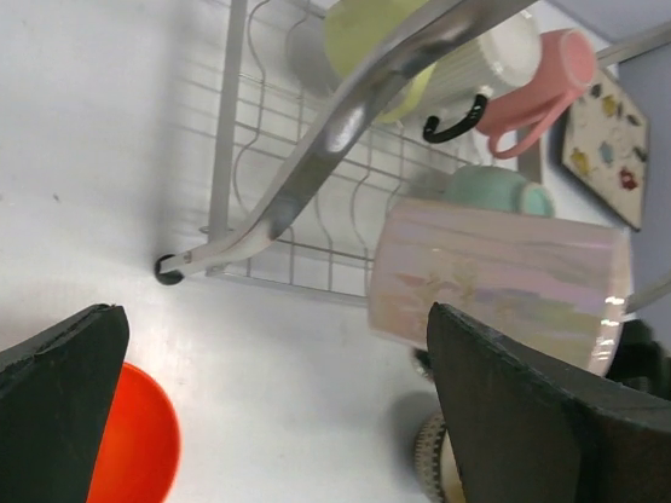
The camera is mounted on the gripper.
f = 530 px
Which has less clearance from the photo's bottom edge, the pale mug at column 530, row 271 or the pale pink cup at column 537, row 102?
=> the pale mug
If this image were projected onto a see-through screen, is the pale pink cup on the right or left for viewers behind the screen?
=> left
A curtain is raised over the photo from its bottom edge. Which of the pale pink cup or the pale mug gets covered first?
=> the pale mug
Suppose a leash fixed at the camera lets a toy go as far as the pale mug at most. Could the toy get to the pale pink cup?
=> no
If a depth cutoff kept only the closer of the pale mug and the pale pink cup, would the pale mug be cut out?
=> no
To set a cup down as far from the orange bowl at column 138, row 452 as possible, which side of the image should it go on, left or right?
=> right
